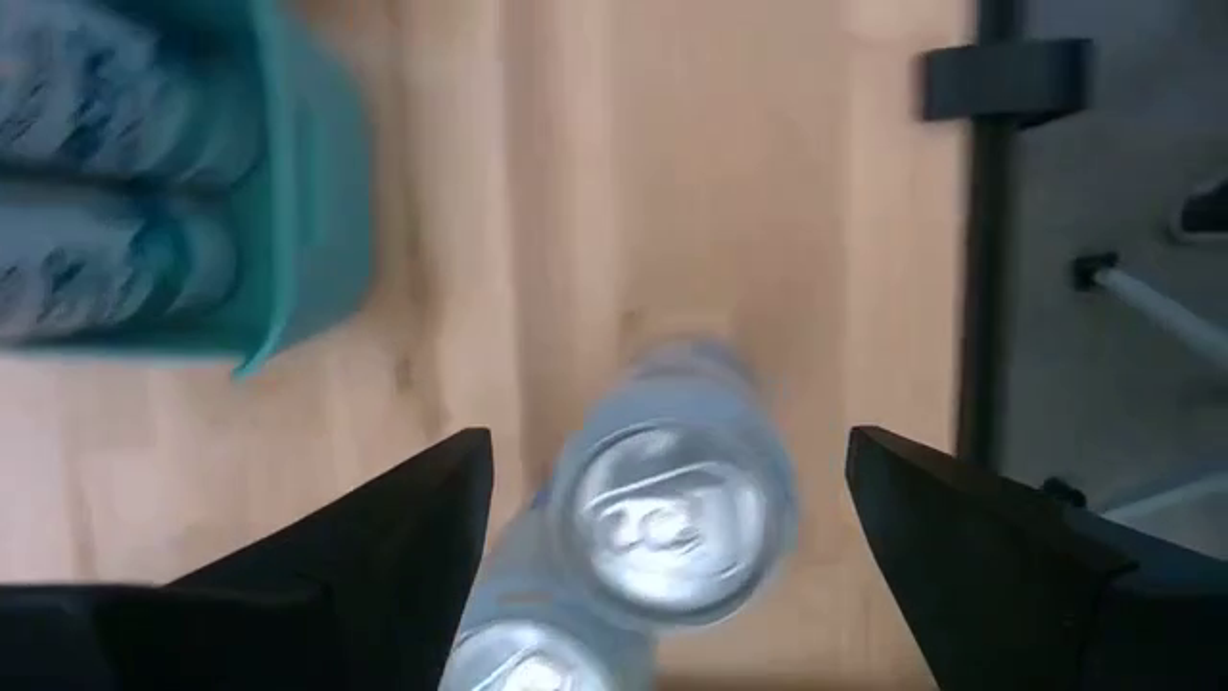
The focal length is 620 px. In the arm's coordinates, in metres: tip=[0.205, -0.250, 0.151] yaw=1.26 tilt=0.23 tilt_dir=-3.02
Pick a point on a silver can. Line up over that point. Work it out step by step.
Silver can: at (672, 511)
Spot straight below the gripper: (678, 403)
Offset right in the picture ≈ -0.002 m
Offset up in the picture ≈ -0.025 m
Picture right, in the arm's axes = (cos(yaw), sin(yaw)) = (cos(1.26), sin(1.26)) = (0.306, 0.952)
Picture up, in the arm's axes = (-sin(yaw), cos(yaw)) = (-0.952, 0.306)
Move = offset right · picture right + offset up · picture up = -0.002 · (0.306, 0.952) + (-0.025) · (-0.952, 0.306) = (0.023, -0.010) m
Target = tip + move = (0.205, -0.250) + (0.023, -0.010) = (0.228, -0.260) m
Distance to move = √(0.023² + (-0.010)²) = 0.025 m
Lined up before moving (within 0.02 m)? 0.025 ≥ 0.02, so no
